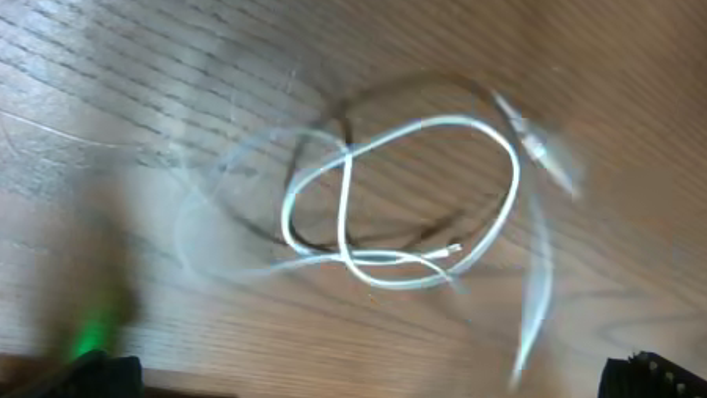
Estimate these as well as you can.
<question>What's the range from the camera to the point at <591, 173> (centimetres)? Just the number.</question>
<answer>26.2</answer>
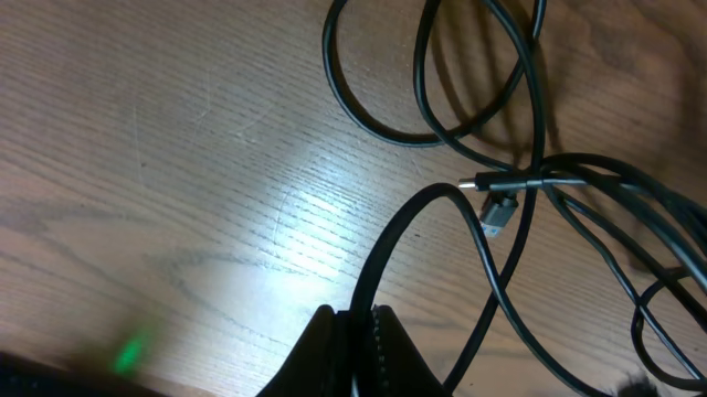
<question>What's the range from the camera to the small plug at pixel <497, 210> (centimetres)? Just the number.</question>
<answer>19.4</answer>
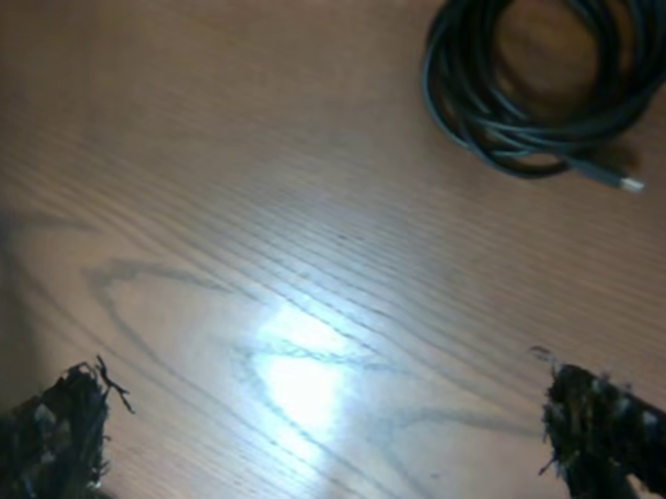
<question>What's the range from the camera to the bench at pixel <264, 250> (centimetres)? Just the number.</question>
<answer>26.6</answer>
